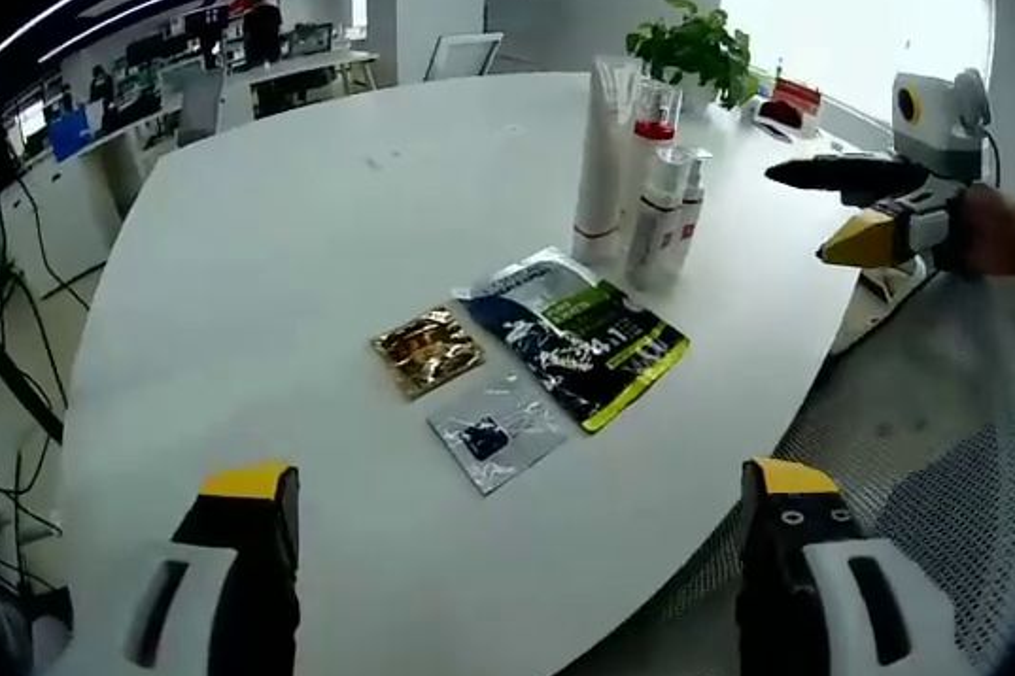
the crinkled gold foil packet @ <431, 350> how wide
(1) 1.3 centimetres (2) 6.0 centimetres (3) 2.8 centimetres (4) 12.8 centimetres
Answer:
2
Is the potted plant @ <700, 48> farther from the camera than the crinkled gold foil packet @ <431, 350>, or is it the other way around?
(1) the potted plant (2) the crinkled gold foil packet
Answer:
1
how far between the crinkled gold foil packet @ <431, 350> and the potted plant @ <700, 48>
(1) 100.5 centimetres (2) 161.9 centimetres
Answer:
1
